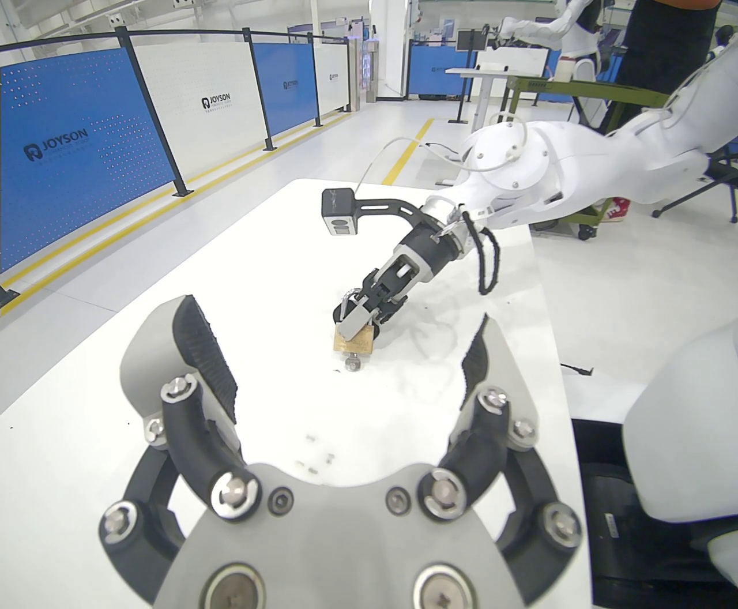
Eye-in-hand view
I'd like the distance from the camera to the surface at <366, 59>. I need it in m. Estimated at 4.607 meters.
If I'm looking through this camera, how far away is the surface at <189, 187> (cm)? The surface at <189, 187> sits about 248.4 centimeters away.
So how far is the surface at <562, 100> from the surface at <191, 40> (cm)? Just about 553.0 centimeters.
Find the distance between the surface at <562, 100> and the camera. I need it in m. About 4.317 meters.
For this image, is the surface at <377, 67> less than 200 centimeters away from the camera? no
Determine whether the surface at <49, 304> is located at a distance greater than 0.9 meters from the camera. yes
